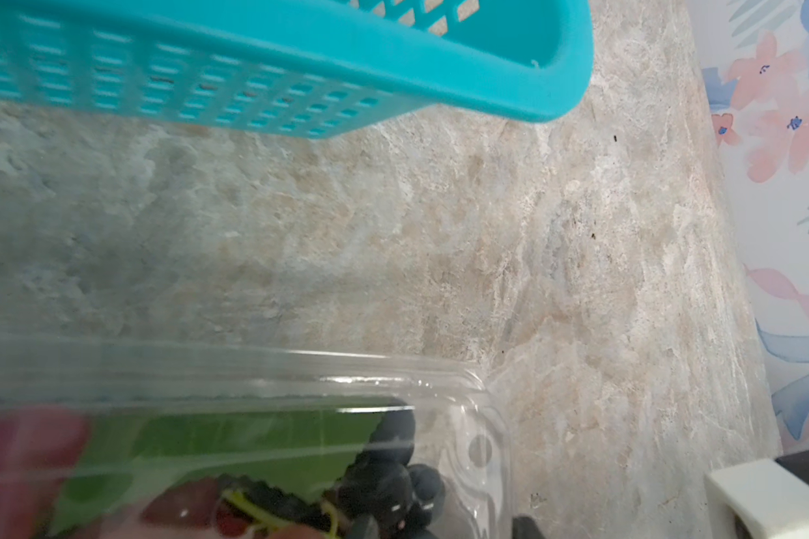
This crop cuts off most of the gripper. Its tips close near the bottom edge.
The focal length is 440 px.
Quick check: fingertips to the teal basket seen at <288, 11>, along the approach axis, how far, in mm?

21

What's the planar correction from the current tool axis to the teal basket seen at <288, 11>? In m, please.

left: 0.026, up: 0.093

